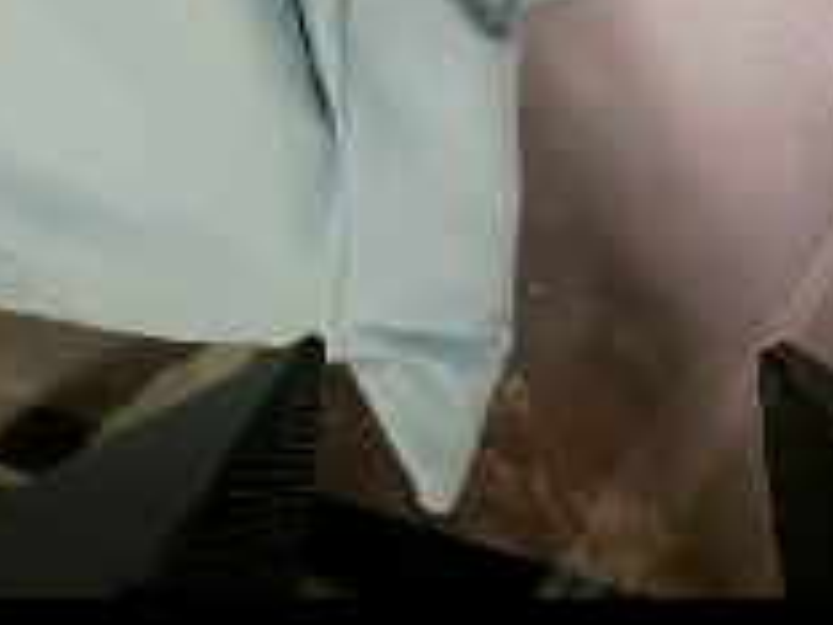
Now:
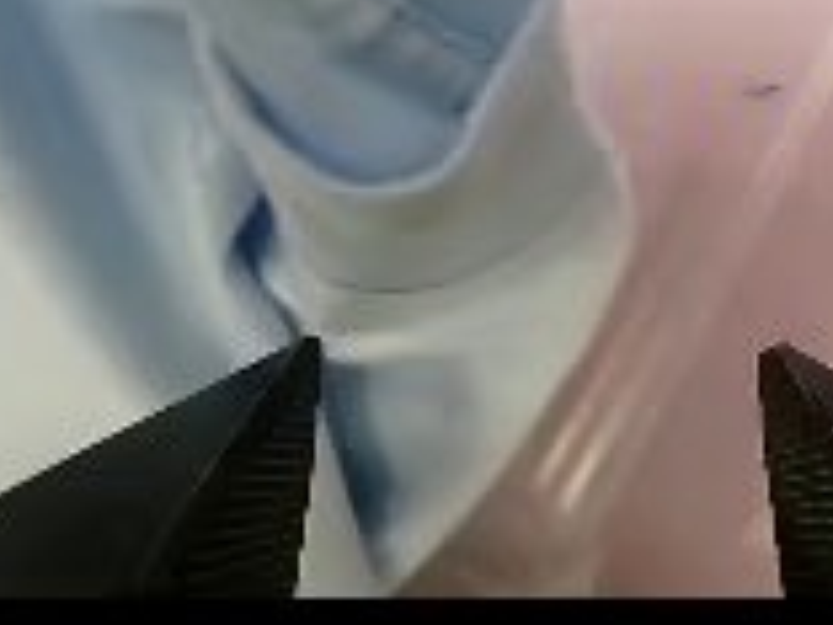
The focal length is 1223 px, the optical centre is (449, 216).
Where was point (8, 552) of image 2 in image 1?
on the gripper
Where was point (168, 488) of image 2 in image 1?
on the gripper
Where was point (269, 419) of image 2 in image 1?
on the gripper
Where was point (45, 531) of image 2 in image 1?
on the gripper
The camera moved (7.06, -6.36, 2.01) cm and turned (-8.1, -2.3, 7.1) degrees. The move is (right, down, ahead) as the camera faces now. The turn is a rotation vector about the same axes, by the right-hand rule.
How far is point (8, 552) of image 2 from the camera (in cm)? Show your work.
Match in image 1: it moves with the camera, so can't triangulate
Depth by eye ≈ 11.0 cm
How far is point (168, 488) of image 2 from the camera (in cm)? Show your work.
Match in image 1: it moves with the camera, so can't triangulate
Depth by eye ≈ 13.3 cm
